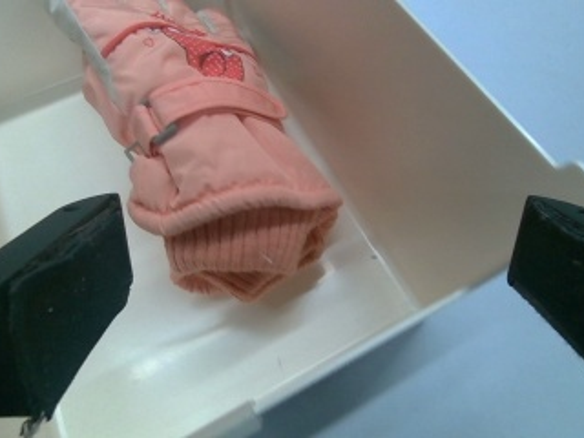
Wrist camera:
Operator: Is distance camera to point (x=205, y=247) smaller than 100 millimetres?
Robot: No.
Operator: Is a pink glove in the frame?
Robot: Yes.
Operator: Point (x=128, y=46) and point (x=163, y=342): which of them is farther from the lens?
Robot: Point (x=163, y=342).
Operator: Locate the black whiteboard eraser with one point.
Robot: Not in view.
